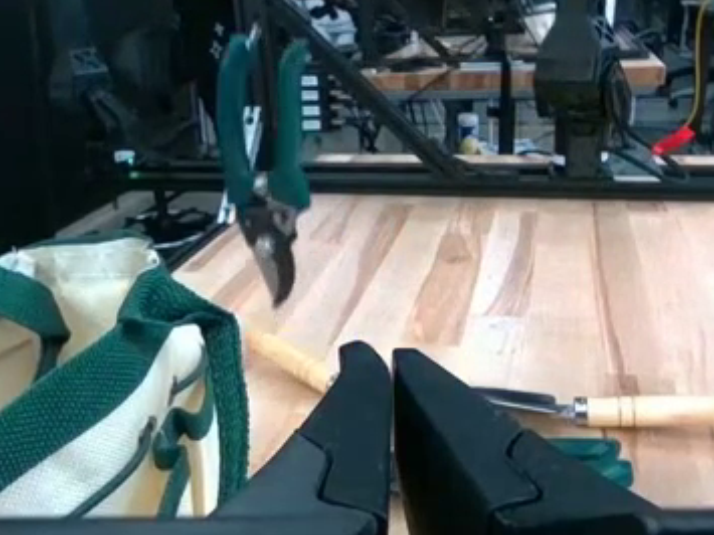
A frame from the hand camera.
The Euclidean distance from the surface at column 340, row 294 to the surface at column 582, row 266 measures 20.7 centimeters.
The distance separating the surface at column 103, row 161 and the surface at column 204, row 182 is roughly 15.1 centimeters.
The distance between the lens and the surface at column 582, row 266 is 56.2 centimeters.
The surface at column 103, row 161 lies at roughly 87.1 centimeters from the camera.
